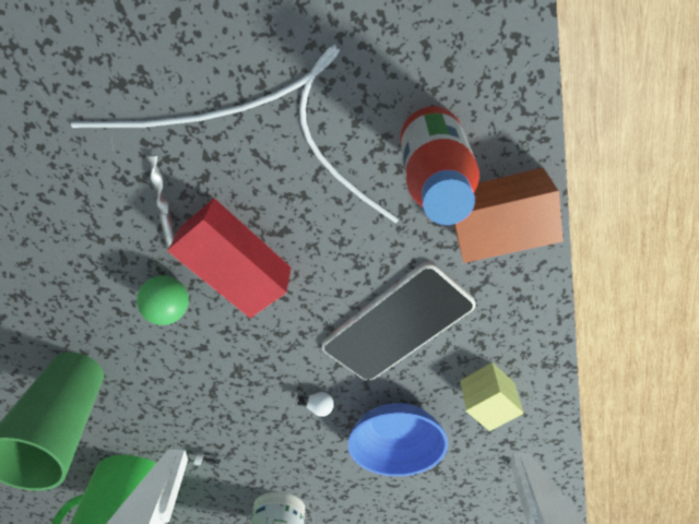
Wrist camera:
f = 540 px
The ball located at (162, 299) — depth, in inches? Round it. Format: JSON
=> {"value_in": 18}
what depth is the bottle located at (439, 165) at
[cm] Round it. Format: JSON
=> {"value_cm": 33}
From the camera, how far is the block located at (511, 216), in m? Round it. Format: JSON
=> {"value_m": 0.40}
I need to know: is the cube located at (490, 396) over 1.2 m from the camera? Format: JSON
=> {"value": false}
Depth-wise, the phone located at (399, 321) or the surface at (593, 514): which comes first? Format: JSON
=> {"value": "phone located at (399, 321)"}
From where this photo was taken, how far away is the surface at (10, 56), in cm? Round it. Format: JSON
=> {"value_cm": 38}
